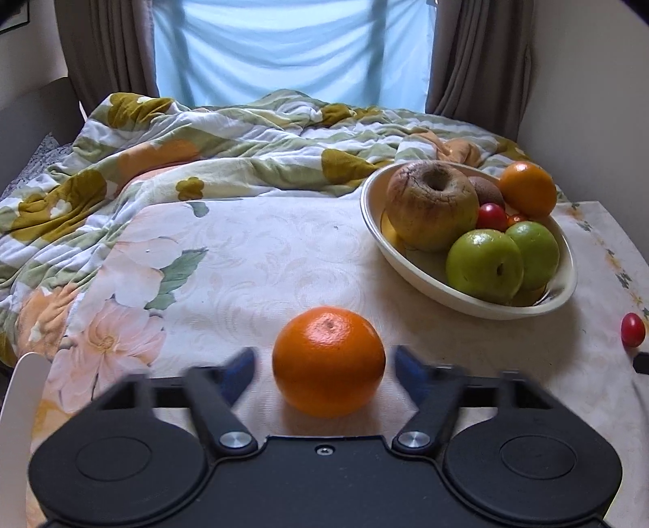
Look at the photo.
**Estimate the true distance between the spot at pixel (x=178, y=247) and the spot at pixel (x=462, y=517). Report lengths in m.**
0.258 meters

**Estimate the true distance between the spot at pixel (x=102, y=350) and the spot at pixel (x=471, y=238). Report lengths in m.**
0.256 meters

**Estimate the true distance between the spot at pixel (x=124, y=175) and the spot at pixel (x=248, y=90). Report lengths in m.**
0.833 meters

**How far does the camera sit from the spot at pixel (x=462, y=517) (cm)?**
3.8 centimeters

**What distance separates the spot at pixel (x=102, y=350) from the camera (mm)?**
166 millimeters

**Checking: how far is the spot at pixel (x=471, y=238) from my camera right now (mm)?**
168 millimeters

